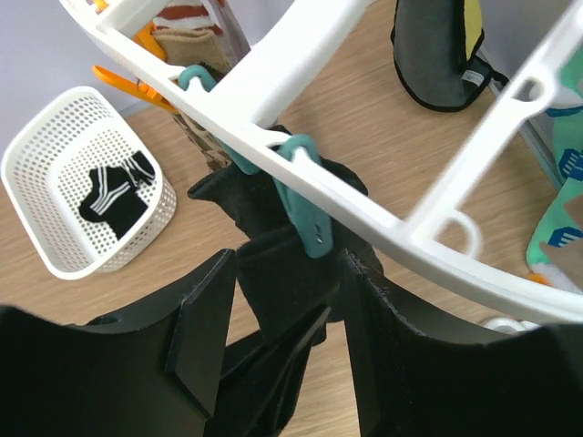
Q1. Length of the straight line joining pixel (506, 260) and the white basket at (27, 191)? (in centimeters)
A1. about 81.1 cm

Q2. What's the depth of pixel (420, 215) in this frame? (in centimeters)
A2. about 11.6 cm

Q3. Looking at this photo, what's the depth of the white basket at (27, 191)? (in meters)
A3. about 0.661 m

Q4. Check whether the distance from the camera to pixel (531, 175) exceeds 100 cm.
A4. no

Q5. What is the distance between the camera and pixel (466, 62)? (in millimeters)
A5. about 465 mm

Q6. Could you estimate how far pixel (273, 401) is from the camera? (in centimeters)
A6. about 19.9 cm

